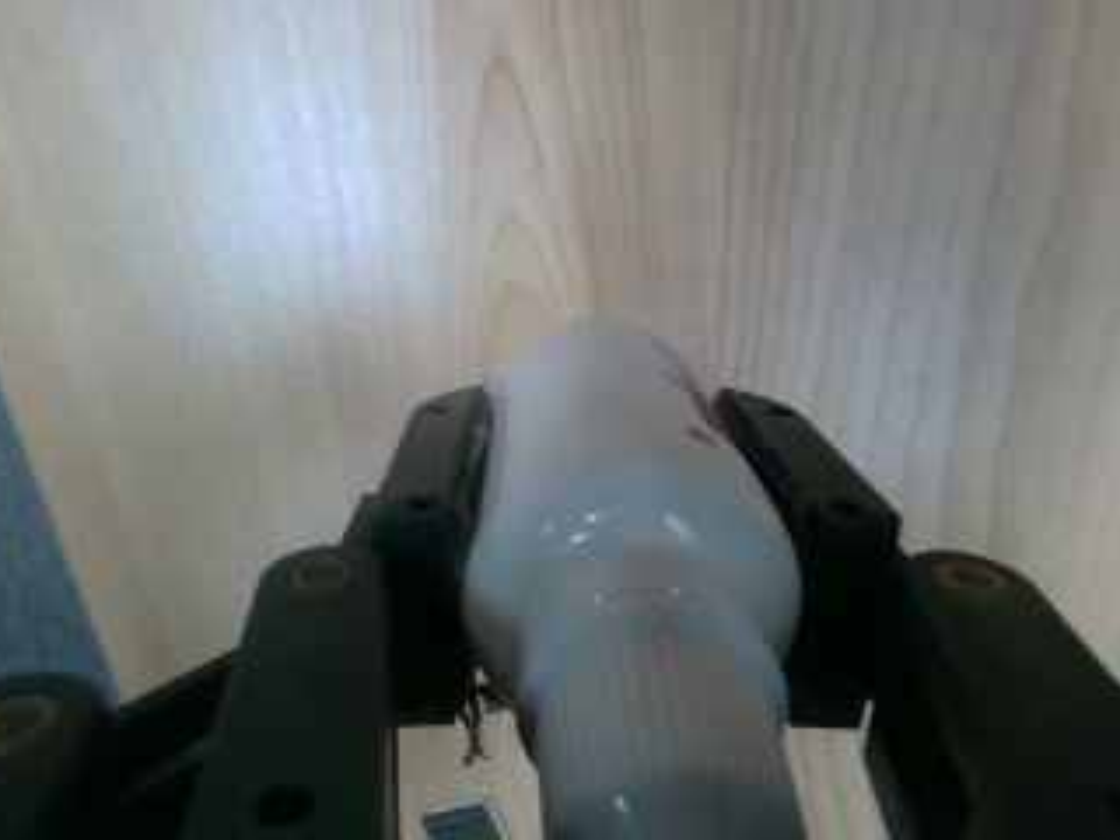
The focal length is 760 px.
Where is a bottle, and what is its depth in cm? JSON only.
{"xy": [631, 575], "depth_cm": 6.8}
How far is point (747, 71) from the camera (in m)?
0.149
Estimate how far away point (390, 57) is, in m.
0.150
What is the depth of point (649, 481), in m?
0.073
